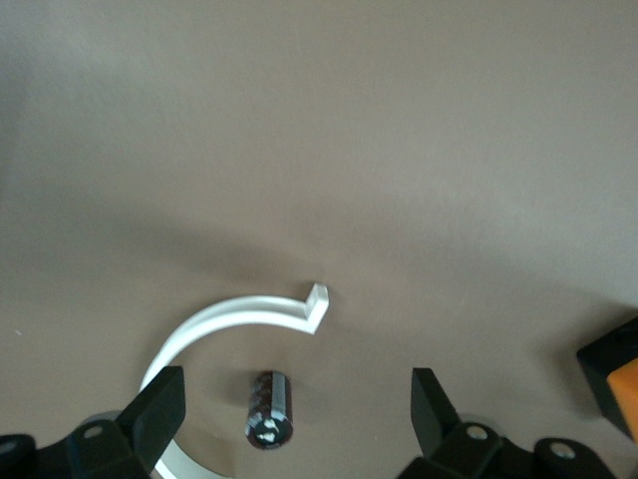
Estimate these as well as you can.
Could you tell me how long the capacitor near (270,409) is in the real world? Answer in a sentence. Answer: Tip to tip, the capacitor near (270,409) measures about 50 millimeters.
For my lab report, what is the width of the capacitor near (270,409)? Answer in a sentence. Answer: The real-world width of the capacitor near (270,409) is close to 27 millimeters.
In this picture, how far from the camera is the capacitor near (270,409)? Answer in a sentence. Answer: The capacitor near (270,409) has a depth from the camera of 237 millimeters.
